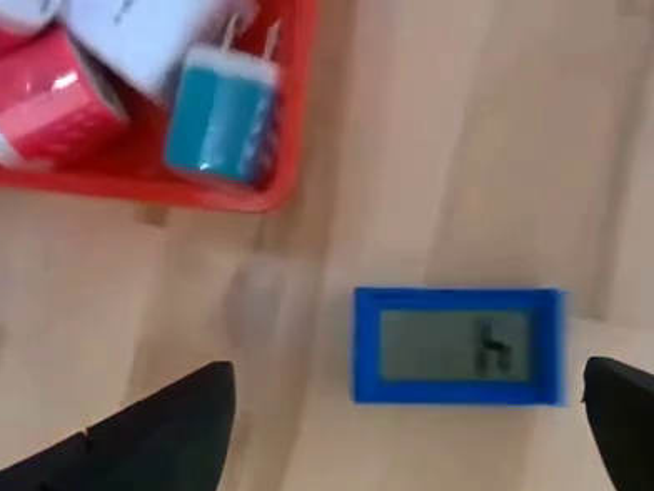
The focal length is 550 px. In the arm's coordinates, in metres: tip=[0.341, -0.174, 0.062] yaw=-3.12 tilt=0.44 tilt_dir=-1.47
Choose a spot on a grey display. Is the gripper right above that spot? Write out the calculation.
Grey display: at (457, 344)
Going straight down, the gripper lands at: (412, 371)
Error right in the image ≈ 0.014 m
Error up in the image ≈ 0.008 m
Image right, in the arm's axes = (cos(yaw), sin(yaw)) = (cos(-3.12), sin(-3.12)) = (-1.000, -0.022)
Image up, in the arm's axes = (-sin(yaw), cos(yaw)) = (0.022, -1.000)
Move = error right · image right + error up · image up = 0.014 · (-1.000, -0.022) + 0.008 · (0.022, -1.000) = (-0.014, -0.008) m
Goal = tip + move = (0.341, -0.174) + (-0.014, -0.008) = (0.327, -0.182) m
Distance to move = √((-0.014)² + (-0.008)²) = 0.016 m
Lined up (within 0.02 m)? 0.016 < 0.02, so yes
